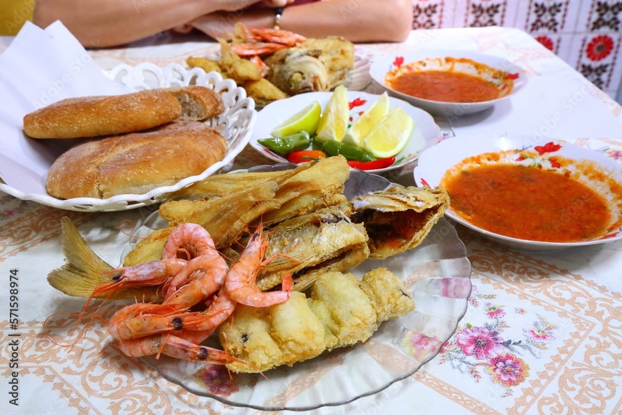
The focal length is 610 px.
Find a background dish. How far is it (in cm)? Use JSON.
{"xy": [301, 100], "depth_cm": 72.3}
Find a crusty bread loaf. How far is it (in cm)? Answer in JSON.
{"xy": [135, 160], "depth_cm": 52.3}
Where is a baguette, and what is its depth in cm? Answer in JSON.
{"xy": [122, 113], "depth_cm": 56.1}
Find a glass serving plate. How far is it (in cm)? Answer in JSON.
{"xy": [360, 360], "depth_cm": 41.0}
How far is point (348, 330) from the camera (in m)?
0.410
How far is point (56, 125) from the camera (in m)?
0.564
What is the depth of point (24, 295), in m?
0.479
